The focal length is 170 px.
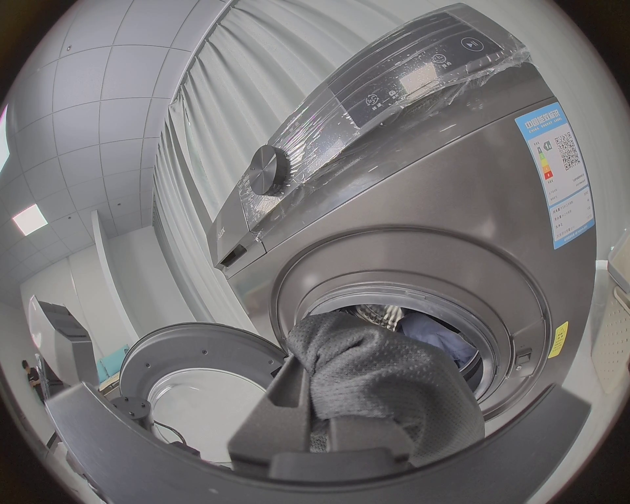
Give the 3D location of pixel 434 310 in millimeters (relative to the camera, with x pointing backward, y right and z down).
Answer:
(-148, 121, 61)

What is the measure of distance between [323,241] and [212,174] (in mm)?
1400

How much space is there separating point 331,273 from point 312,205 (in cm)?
8.7

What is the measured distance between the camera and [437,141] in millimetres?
98

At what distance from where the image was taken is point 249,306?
0.36 meters

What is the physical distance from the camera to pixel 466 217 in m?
0.11

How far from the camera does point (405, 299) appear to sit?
0.16m

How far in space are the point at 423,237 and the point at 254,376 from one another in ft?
1.20

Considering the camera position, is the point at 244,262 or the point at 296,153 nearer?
the point at 296,153

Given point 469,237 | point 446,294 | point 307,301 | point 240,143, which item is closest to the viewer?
point 469,237

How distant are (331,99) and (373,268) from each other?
17.5 cm

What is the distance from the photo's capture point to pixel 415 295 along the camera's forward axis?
0.514 ft

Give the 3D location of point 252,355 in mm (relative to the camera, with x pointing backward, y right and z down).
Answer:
(-283, -121, 201)

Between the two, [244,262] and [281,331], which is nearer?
[244,262]

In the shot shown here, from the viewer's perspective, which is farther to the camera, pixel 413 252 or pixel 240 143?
pixel 240 143

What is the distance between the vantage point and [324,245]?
19.8 centimetres

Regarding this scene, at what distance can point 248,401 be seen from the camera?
0.25 meters

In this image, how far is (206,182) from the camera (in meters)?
1.22

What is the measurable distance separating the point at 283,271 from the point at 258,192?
0.387 feet

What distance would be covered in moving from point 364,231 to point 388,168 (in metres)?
0.06

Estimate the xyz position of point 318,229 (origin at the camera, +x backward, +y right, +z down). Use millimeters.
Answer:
(-185, 2, -23)

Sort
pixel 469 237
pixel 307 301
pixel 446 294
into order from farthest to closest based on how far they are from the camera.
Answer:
pixel 307 301 > pixel 446 294 > pixel 469 237

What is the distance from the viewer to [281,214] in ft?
0.67
